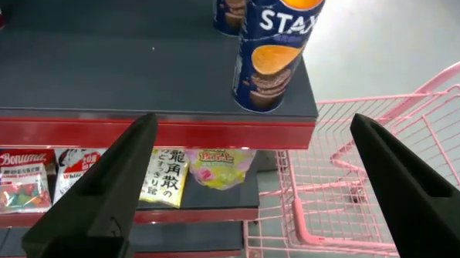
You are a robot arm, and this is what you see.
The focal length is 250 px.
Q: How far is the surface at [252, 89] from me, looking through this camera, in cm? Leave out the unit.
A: 27.6
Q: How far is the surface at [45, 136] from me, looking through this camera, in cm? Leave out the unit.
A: 29.3
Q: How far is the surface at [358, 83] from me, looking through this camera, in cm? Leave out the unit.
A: 182.8
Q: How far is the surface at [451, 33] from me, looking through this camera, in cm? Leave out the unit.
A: 221.9
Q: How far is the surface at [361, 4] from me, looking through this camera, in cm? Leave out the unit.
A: 232.0
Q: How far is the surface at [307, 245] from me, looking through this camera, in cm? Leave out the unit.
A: 43.9
